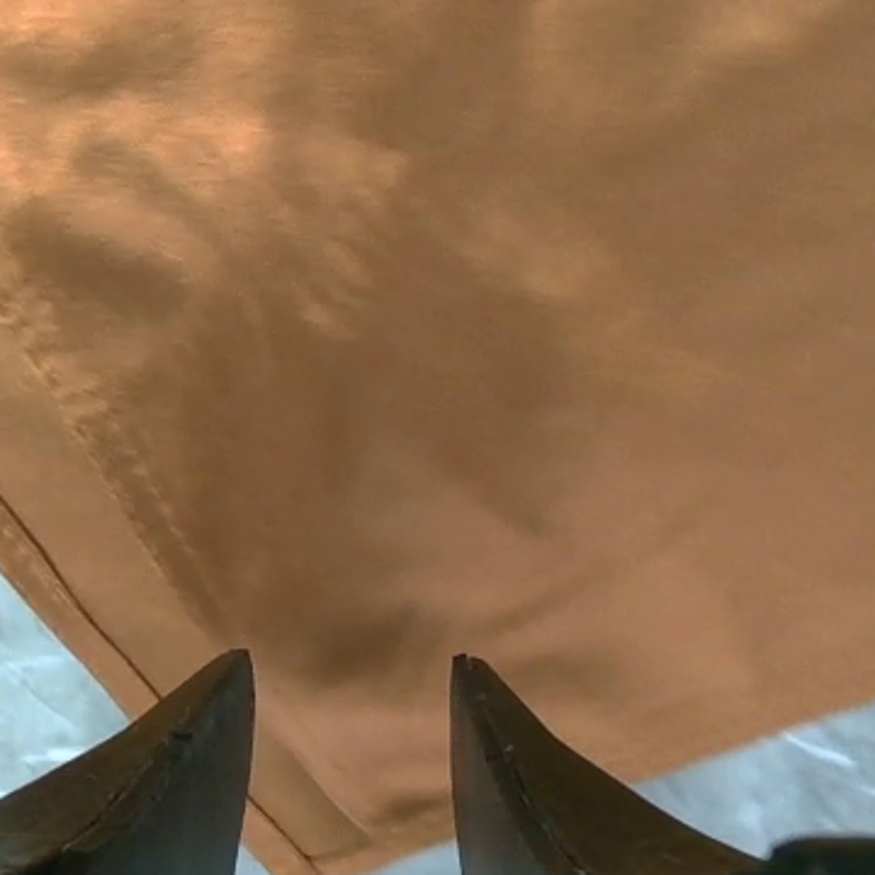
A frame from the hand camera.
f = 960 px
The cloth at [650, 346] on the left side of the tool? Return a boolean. false
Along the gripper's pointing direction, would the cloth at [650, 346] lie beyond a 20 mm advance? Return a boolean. true
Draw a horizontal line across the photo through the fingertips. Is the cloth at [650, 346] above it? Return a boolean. true
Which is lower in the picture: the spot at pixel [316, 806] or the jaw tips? the spot at pixel [316, 806]
